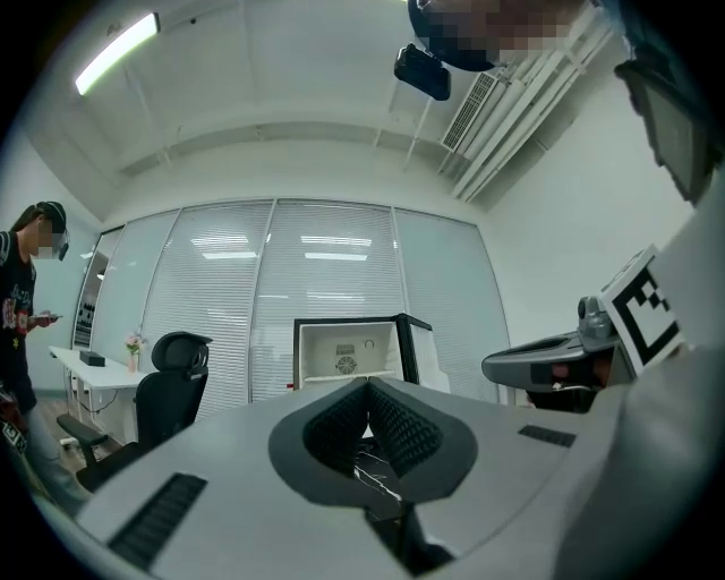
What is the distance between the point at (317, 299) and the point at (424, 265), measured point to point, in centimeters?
90 centimeters
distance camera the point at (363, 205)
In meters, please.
1.48 meters
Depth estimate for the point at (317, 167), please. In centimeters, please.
154 centimeters
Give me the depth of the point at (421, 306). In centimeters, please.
128 centimeters
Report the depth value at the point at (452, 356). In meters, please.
1.20 meters
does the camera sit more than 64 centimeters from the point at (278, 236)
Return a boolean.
true
